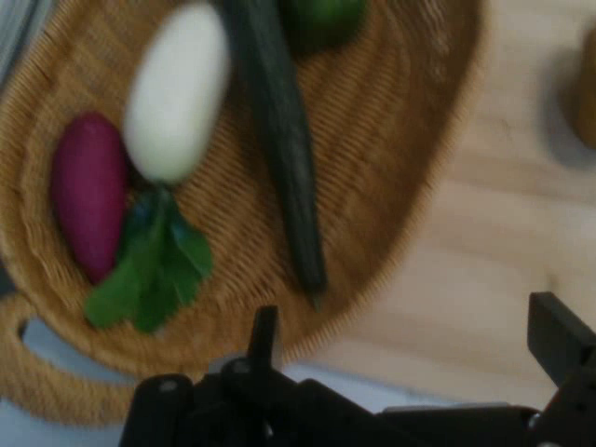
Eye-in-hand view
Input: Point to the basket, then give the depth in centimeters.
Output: (372,195), 38.6 centimetres
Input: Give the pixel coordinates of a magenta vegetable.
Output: (89,200)
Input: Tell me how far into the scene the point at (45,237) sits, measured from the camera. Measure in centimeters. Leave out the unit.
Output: 37.0
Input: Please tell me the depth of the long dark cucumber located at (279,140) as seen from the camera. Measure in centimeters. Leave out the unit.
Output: 36.1
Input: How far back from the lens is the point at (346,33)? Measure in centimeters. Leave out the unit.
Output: 40.4
